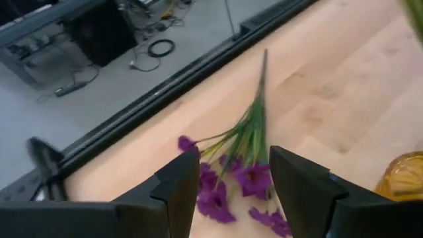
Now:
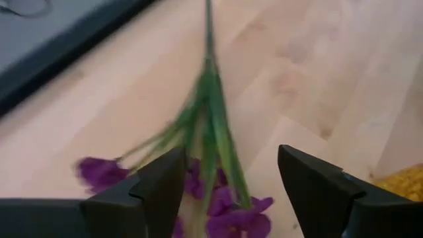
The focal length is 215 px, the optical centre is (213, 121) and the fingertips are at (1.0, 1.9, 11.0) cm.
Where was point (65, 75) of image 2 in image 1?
[173, 103]
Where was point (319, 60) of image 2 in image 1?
[347, 98]
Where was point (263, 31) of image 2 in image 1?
[303, 78]
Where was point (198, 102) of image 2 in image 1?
[247, 120]
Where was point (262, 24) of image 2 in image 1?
[303, 73]
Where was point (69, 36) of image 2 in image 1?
[178, 81]
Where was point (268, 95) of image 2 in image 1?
[300, 121]
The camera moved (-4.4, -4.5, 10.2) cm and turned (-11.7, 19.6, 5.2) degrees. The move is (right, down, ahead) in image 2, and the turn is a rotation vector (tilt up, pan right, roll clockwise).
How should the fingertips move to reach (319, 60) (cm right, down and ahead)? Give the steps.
Same point in image 1: (347, 98)
Lens distortion: small
Corrected for the turn = (347, 98) rotated by (11.7, -19.6, -5.2) degrees = (259, 50)
Shift in x = 259 - 319 = -60 px
Pixels from centre = 259 - 213 = 46 px
Depth = (focal length · move right - pixels from centre · move ahead) / shift = (215 · (-4.4) - 46 · 10.2) / (-60) = (-946 - 469.2) / (-60) = -1415.2 / (-60) = 23.6 cm
Right of the camera ≈ 11.8 cm
Down from the camera ≈ -6.8 cm
Offset = (right, down, depth) - fingertips = (11.8, -6.8, 23.6) - (1.0, 1.9, 11.0) = (10.8, -8.7, 12.6) cm
If I closed now, would that point be between the fingertips? no
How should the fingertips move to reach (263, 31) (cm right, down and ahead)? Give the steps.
Same point in image 1: (303, 78)
Lens distortion: small
Corrected for the turn = (303, 78) rotated by (11.7, -19.6, -5.2) degrees = (222, 30)
Shift in x = 222 - 263 = -41 px
Pixels from centre = 222 - 213 = 9 px
Depth = (focal length · move right - pixels from centre · move ahead) / shift = (215 · (-4.4) - 9 · 10.2) / (-41) = (-946 - 91.8) / (-41) = -1037.8 / (-41) = 25.3 cm
Right of the camera = (x - centre x) · depth / focal length = (263 - 213) · 25.3 / 215 = 5.9 cm
Down from the camera = (y - centre y) · depth / focal length = (31 - 121) · 25.3 / 215 = -10.6 cm
Offset = (right, down, depth) - fingertips = (5.9, -10.6, 25.3) - (1.0, 1.9, 11.0) = (4.9, -12.5, 14.3) cm
If I closed now, would that point be between the fingertips? no
